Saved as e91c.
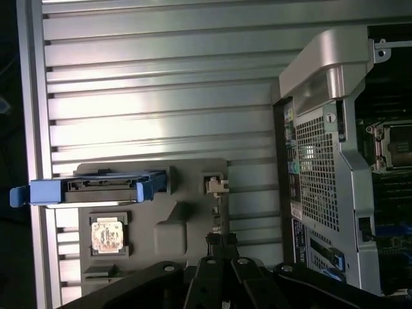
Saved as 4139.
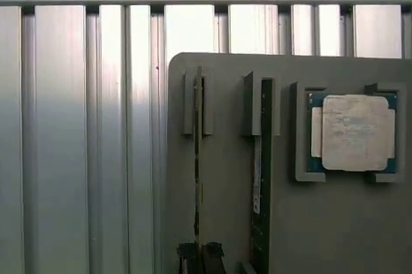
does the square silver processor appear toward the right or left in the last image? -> right
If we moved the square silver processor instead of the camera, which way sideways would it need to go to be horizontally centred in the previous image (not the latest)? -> right
